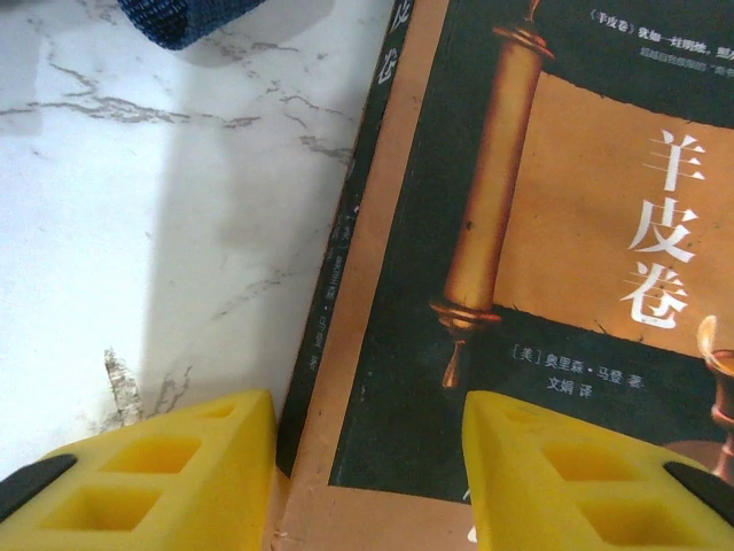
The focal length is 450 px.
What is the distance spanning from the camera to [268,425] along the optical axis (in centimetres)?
8.9

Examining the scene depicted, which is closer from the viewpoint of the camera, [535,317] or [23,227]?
[23,227]

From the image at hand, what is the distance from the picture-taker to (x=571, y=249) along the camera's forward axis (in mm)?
102

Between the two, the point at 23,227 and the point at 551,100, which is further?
the point at 551,100

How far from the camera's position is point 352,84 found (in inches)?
4.00

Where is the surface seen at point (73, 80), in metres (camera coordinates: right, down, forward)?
(-0.050, -0.033, 0.075)

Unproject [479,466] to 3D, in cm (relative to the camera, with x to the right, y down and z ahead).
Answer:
(2.1, 3.5, 8.2)

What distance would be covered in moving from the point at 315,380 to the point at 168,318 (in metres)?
0.030

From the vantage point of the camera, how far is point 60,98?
7.4 cm

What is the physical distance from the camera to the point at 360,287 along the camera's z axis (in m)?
0.089

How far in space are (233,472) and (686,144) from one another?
0.125 m

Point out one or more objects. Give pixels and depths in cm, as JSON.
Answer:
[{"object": "marble table", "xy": [139, 230], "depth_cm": 8.1}, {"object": "brown book", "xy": [516, 230], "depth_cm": 10.0}]

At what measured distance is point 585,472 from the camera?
0.233 ft

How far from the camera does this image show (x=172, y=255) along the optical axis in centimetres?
8.4

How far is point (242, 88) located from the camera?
89mm

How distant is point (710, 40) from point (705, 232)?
51 mm

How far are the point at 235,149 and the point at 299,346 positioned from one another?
0.140ft
